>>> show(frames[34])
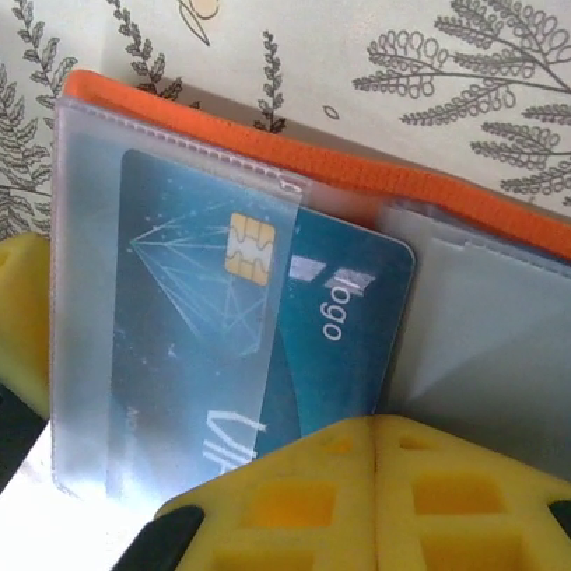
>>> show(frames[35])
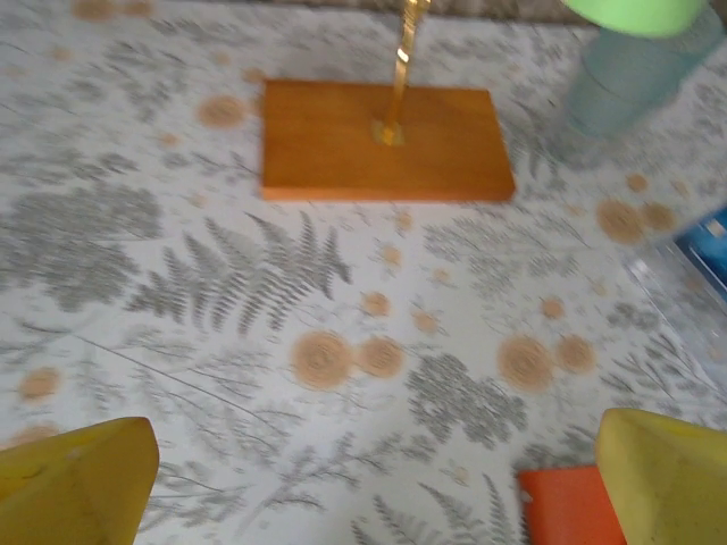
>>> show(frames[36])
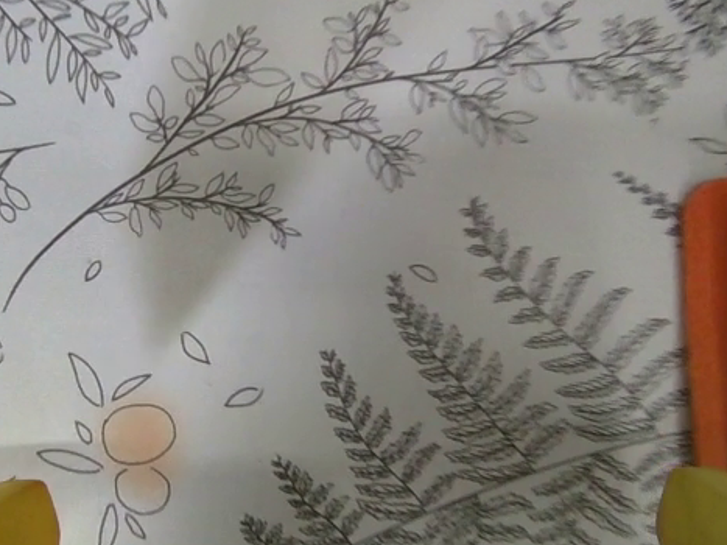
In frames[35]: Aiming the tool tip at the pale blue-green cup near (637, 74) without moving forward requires 19.3 centimetres to the right and 6.3 centimetres up.
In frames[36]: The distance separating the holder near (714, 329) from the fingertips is 7.2 centimetres.
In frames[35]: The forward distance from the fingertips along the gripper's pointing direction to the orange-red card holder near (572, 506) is 10.9 centimetres.
